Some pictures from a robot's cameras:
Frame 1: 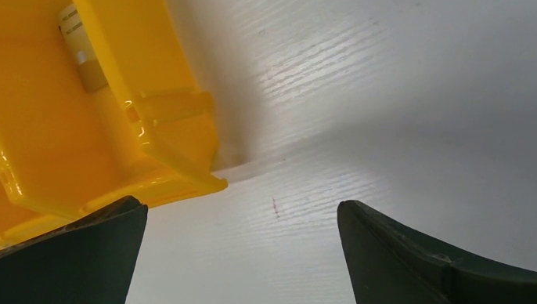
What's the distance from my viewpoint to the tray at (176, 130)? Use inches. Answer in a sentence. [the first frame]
The distance between the lens and the tray at (176, 130) is 7.0 in.
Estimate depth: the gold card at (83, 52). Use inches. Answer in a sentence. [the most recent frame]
The gold card at (83, 52) appears at a camera distance of 9.6 in.
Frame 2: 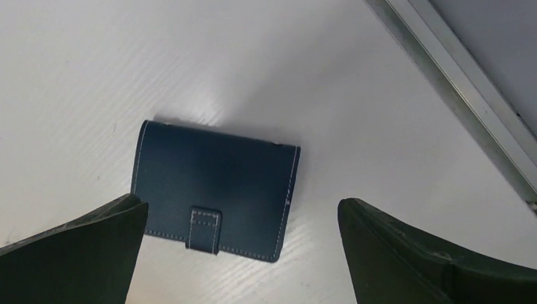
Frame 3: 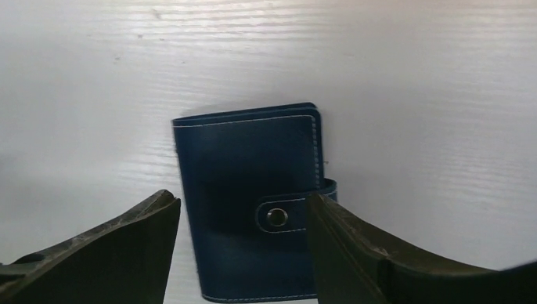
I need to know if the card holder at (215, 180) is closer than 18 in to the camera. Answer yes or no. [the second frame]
yes
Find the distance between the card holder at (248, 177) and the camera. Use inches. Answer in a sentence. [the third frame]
Relative to the camera, the card holder at (248, 177) sits at a depth of 6.9 in.
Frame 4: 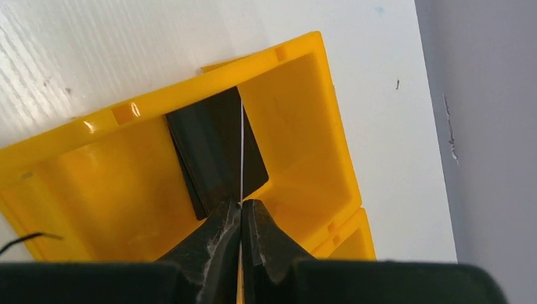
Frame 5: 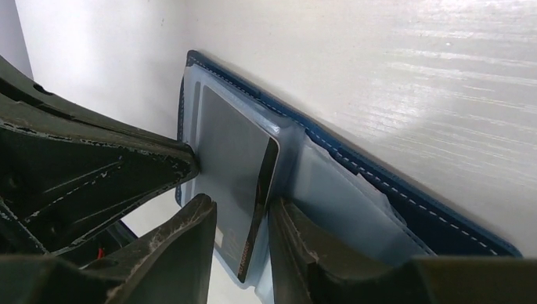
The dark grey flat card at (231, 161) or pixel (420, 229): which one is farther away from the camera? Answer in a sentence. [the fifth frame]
Given the dark grey flat card at (231, 161) and pixel (420, 229), the farther one from the lens is the dark grey flat card at (231, 161).
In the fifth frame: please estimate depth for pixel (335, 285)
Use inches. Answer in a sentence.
The distance between the lens and pixel (335, 285) is 1.7 in.
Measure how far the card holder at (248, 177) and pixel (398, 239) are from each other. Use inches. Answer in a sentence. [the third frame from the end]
Going straight from the card holder at (248, 177) to pixel (398, 239) covers 3.6 in.
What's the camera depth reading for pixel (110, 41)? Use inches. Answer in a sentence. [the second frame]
In camera coordinates, pixel (110, 41) has a depth of 8.9 in.
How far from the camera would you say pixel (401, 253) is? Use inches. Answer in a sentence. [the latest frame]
Measured from the camera, pixel (401, 253) is 4.3 in away.
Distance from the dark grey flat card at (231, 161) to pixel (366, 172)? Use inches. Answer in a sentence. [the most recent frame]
The actual distance between pixel (366, 172) and the dark grey flat card at (231, 161) is close to 2.5 in.
